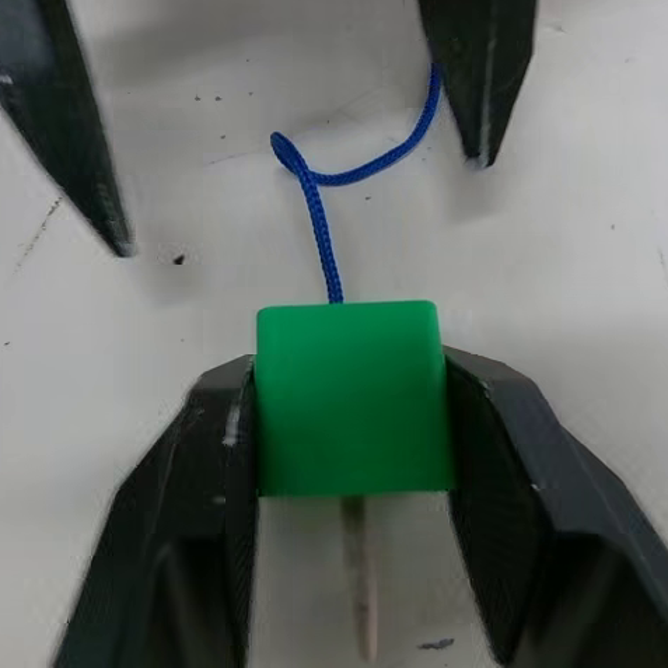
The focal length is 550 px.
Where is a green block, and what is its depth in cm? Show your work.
Location: (350, 374)
Endpoints: (349, 305), (357, 495)
Apparent span = sqrt((357 - 349)^2 + (495 - 305)^2) = 190 px
Physical span: about 2.8 cm
Distance = focal length * physical span / apparent span = 550 * 2.8 / 190 = 8.1 cm
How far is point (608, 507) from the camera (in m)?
0.060
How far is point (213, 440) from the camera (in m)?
0.069
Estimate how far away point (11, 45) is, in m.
0.078
